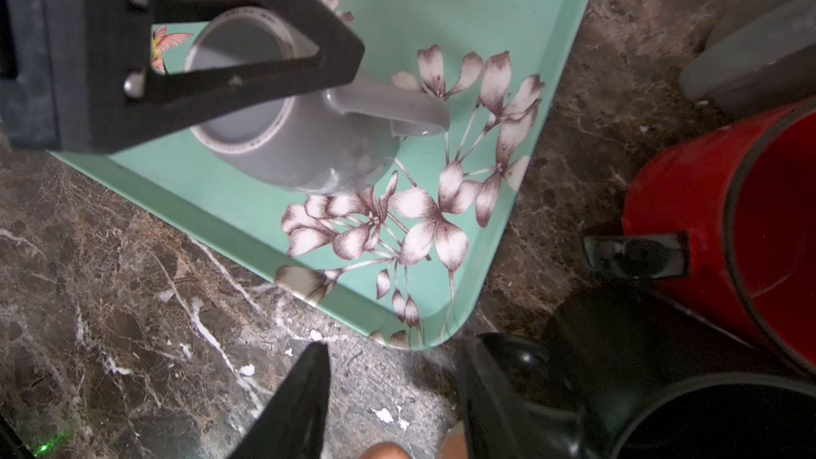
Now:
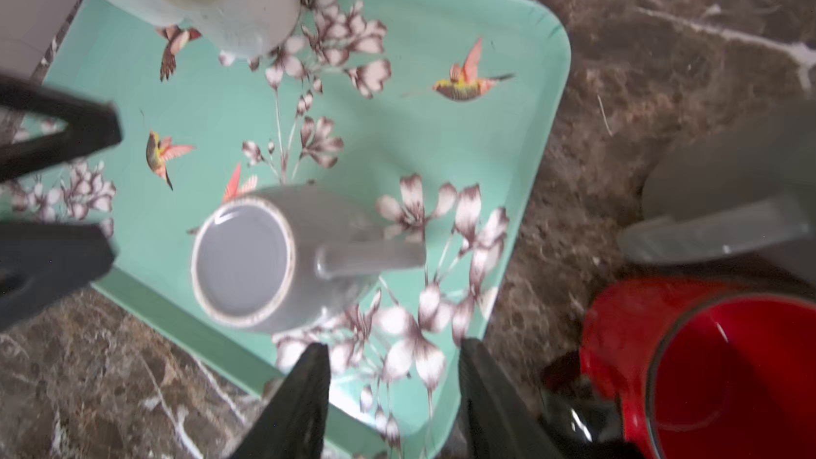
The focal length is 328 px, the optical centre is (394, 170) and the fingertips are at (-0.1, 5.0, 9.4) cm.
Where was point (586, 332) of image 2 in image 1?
[629, 204]
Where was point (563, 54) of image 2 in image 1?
out of view
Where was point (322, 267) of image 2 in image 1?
[332, 98]
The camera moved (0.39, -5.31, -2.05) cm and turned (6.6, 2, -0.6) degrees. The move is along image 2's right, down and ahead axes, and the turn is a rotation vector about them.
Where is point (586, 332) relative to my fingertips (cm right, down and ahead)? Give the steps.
Same point in image 1: (629, 204)
Lens distortion: small, but non-square pixels can throw off triangulation
Depth ≈ 19.3 cm
Right of the camera ≈ 11.3 cm
Down from the camera ≈ 9.0 cm
From the fingertips = (right, down, depth) − fingertips = (11.3, 9.0, 19.3) − (-0.1, 5.0, 9.4) = (11.4, 4.0, 9.9) cm
Would closing now pinch that exact spot? no
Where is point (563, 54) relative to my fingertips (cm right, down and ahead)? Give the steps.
Same point in image 1: out of view, so can't triangulate
Depth ≈ 22.1 cm
Right of the camera ≈ 11.4 cm
Down from the camera ≈ -7.3 cm
From the fingertips = (right, down, depth) − fingertips = (11.4, -7.3, 22.1) − (-0.1, 5.0, 9.4) = (11.5, -12.3, 12.7) cm
Would closing now pinch that exact spot? no
